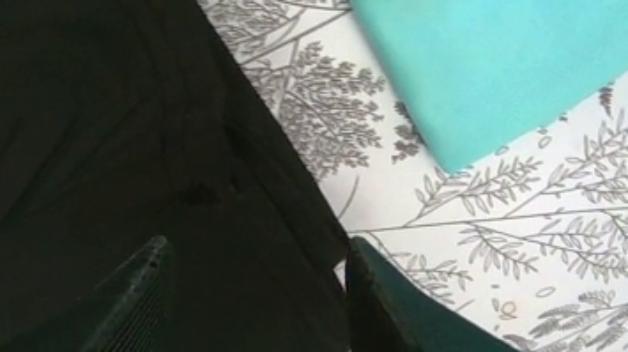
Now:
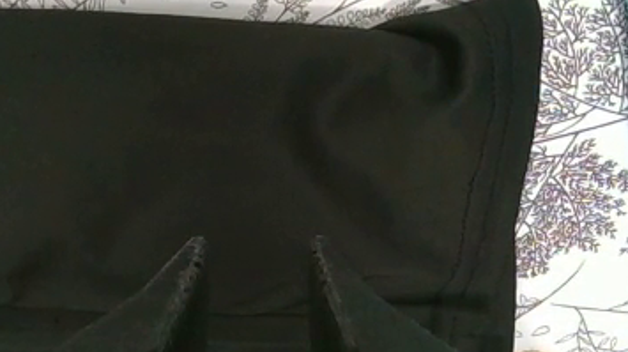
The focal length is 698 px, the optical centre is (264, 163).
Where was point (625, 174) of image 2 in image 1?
[366, 74]
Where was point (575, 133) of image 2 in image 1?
[295, 39]
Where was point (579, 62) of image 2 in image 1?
out of view
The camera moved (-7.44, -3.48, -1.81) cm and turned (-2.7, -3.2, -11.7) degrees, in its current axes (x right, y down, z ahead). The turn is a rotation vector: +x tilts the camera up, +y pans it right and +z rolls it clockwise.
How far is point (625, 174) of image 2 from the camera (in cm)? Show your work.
Match in image 1: (366, 74)
Lens distortion: small
With the camera's turn undone = (366, 74) rotated by (2.7, 3.2, 11.7) degrees = (426, 66)
Disparity in x = 426 - 625 = -199 px
Pixels from centre = 426 - 264 = 162 px
Depth = (focal length * move right - pixels from centre * move ahead) / disparity = (698 * (-7.44) - 162 * (-1.81)) / (-199) = (-5193.12 - (-293.22)) / (-199) = -4899.9 / (-199) = 24.6 cm
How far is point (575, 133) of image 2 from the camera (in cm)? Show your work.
Match in image 1: (295, 39)
Lens distortion: small
With the camera's turn undone = (295, 39) rotated by (2.7, 3.2, 11.7) degrees = (363, 17)
Disparity in x = 363 - 575 = -212 px
Pixels from centre = 363 - 264 = 99 px
Depth = (focal length * move right - pixels from centre * move ahead) / disparity = (698 * (-7.44) - 99 * (-1.81)) / (-212) = (-5193.12 - (-179.19)) / (-212) = -5013.93 / (-212) = 23.7 cm
